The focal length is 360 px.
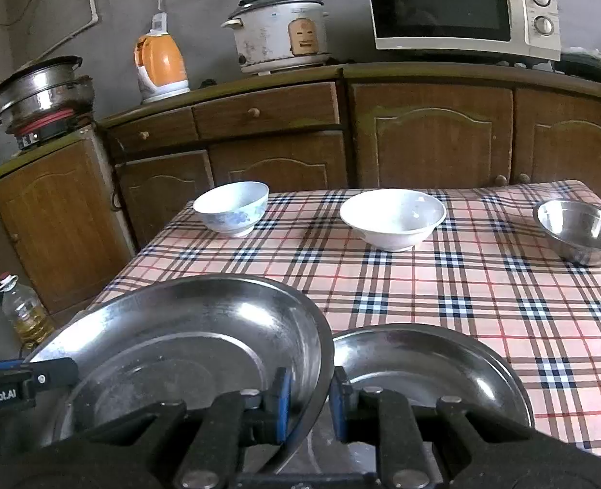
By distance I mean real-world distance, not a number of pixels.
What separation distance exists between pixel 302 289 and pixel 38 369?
0.34 m

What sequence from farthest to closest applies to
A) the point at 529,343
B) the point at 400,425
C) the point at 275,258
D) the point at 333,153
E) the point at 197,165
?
the point at 197,165
the point at 333,153
the point at 275,258
the point at 529,343
the point at 400,425

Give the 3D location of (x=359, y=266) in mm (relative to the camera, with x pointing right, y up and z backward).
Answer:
(79, -29, -480)

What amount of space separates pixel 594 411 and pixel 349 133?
0.75 meters

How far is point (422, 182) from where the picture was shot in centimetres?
81.1

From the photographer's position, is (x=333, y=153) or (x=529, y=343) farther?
(x=333, y=153)

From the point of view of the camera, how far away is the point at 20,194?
90.4 cm

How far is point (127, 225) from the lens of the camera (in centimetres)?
116.9

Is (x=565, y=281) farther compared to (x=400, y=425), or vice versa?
(x=565, y=281)

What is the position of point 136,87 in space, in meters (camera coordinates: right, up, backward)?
(-0.725, 0.725, -1.391)

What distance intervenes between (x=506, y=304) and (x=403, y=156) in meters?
0.51

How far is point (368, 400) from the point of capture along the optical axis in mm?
91

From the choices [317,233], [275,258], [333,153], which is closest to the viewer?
[275,258]

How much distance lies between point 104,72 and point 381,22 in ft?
4.34

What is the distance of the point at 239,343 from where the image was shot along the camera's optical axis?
8.02 inches

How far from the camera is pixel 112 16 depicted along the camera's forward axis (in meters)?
1.25

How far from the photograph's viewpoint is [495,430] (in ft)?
0.22

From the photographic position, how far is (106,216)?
108.7 cm

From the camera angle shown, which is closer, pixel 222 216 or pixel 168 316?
pixel 168 316

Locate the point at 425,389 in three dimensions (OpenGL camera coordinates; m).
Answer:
(0.110, -0.125, -0.284)

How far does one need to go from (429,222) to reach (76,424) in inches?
19.02

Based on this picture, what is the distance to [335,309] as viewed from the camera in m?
0.41

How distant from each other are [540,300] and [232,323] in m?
0.36
